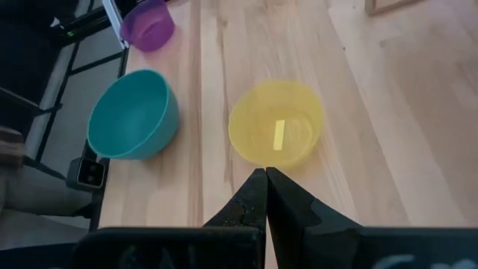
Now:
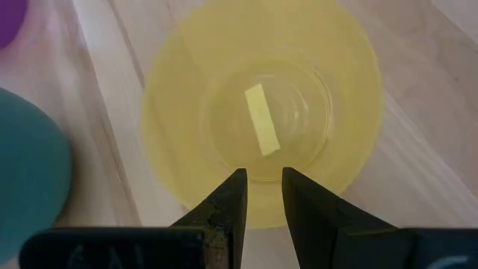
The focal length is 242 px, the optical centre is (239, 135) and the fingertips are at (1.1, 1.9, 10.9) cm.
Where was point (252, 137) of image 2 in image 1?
[271, 140]
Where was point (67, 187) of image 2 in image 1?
[173, 134]
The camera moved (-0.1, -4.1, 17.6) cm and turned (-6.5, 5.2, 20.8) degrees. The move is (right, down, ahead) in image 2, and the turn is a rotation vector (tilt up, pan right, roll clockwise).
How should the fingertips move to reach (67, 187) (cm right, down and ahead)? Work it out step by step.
Same point in image 1: (173, 134)
Lens distortion: small
Corrected for the turn = (173, 134) rotated by (6.5, -5.2, -20.8) degrees = (148, 135)
Parallax in x = 148 - 67 = 81 px
Pixels from centre = 148 - 239 = -91 px
Depth = (focal length * move right - pixels from centre * move ahead) / parallax = (242 * (-0.1) - (-91) * 17.6) / 81 = (-24.2 - (-1601.6)) / 81 = 1577.4 / 81 = 19.5 cm
Right of the camera ~ -14.1 cm
Down from the camera ~ 4.3 cm
Offset = (right, down, depth) - fingertips = (-14.1, 4.3, 19.5) - (1.1, 1.9, 10.9) = (-15.2, 2.4, 8.6) cm
Between the fingers? no
